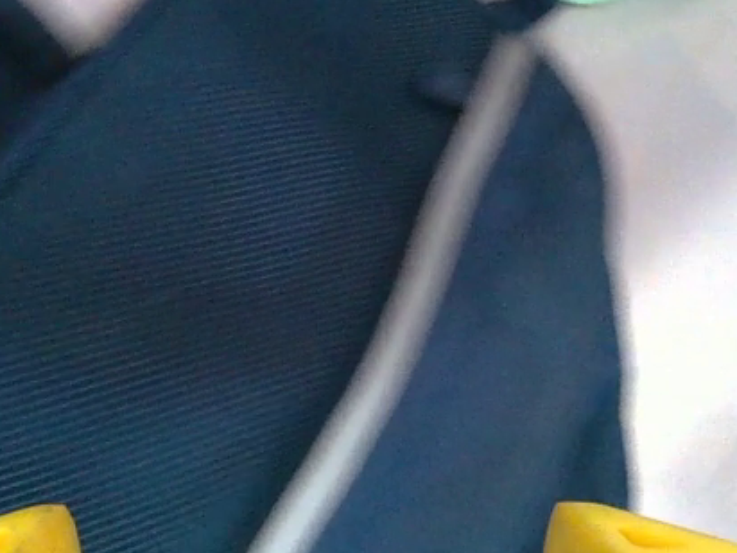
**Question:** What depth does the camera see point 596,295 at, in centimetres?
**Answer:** 24.0 centimetres

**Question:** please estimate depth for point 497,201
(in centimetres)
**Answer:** 22.7 centimetres

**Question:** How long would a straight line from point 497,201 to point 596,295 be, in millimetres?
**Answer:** 47 millimetres

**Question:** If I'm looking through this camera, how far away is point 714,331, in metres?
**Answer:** 0.397 metres

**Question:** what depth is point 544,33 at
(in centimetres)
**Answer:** 40.9 centimetres

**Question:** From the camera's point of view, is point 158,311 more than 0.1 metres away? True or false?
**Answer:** true

